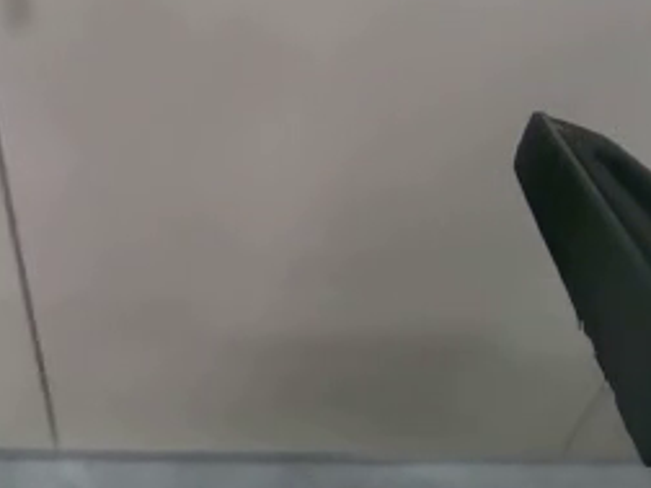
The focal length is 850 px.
The image puts pixel 151,285 at a depth of 52.2 cm.
Relative to the camera, pixel 233,365 sits at a depth of 60.4 cm.
Seen from the camera, pixel 412,156 lies at a depth of 46.7 cm.
The segment joining pixel 151,285 and pixel 233,365 has a length of 11.0 cm.
In this photo, of pixel 298,215 and pixel 169,375, the more distant one is pixel 169,375.
Seen from the camera, pixel 63,140 lies at a depth of 42.1 cm.
As the crow flies, pixel 412,156 to pixel 63,140 is 18.6 cm.
The image puts pixel 339,435 at a depth of 70.3 cm.
